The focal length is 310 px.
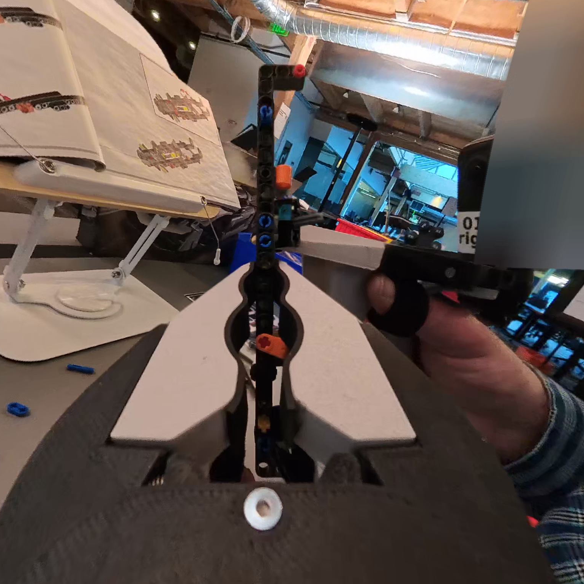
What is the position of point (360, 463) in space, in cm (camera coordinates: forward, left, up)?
(6.2, -1.3, -3.4)

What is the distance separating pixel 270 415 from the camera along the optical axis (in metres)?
0.125

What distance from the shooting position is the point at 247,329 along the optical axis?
0.109 meters

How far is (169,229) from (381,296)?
0.523 m

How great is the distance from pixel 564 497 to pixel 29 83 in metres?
0.461

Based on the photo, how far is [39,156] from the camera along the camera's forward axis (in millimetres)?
223

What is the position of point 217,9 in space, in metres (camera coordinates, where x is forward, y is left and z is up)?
(4.390, 1.099, 4.050)

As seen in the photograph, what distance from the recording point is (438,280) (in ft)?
0.564

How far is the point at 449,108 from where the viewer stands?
3894mm

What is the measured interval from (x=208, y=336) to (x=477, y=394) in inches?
6.75

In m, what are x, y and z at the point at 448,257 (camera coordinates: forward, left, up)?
(0.167, -0.080, 0.017)

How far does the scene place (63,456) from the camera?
0.182 ft

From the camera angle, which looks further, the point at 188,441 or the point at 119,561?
the point at 188,441

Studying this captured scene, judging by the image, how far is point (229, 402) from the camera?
69mm

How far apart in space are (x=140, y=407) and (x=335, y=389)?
46 millimetres

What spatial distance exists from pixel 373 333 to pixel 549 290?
5274 millimetres

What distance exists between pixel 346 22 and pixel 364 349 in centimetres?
472.8

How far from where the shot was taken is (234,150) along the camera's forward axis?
603 mm

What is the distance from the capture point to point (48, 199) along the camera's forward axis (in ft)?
0.871
